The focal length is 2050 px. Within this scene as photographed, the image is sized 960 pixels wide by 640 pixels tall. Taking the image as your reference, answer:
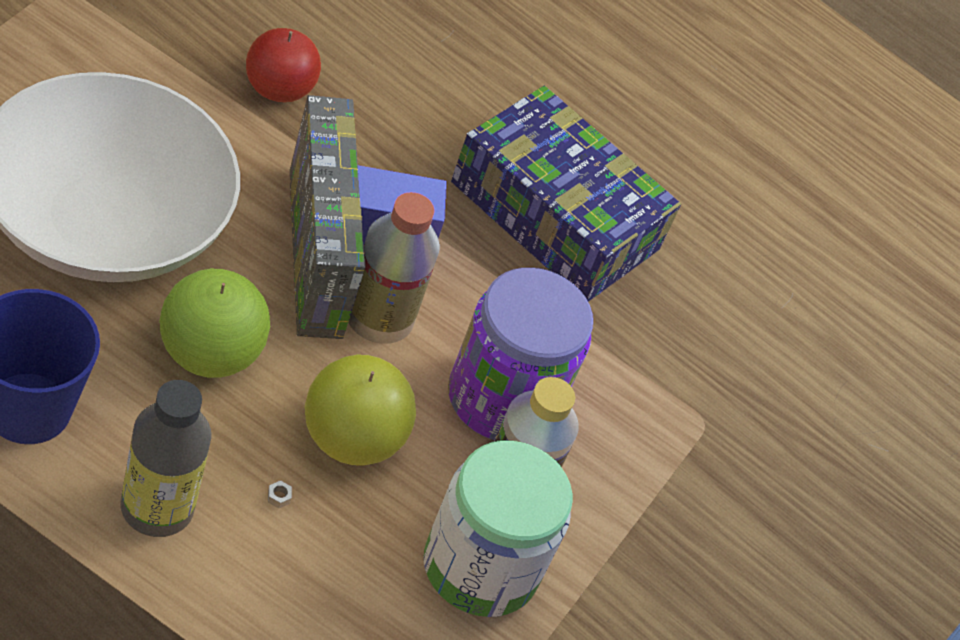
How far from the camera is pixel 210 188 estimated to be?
160.4 centimetres

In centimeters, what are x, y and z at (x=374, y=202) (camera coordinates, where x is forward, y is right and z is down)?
(158.4, -8.2, -9.1)

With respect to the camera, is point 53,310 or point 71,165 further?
point 71,165

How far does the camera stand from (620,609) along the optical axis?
1.493 meters

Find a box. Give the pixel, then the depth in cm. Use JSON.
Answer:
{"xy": [326, 218], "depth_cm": 152.9}

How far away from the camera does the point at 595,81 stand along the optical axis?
5.969 ft

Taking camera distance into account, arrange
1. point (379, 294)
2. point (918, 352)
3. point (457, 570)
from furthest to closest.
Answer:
point (918, 352) → point (379, 294) → point (457, 570)

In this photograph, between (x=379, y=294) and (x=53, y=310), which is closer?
(x=53, y=310)

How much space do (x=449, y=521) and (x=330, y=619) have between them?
0.112 meters

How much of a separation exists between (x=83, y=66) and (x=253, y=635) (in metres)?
0.536

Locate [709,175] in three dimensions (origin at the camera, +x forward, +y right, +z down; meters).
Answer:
(1.782, 0.199, -0.126)

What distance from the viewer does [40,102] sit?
1.596m

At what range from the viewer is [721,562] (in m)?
1.539

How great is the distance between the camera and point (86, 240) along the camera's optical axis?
1.576 metres

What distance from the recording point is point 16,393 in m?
1.390

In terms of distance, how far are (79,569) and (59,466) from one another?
0.841 m

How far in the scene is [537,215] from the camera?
164.8 cm

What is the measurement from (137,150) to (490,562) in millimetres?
471
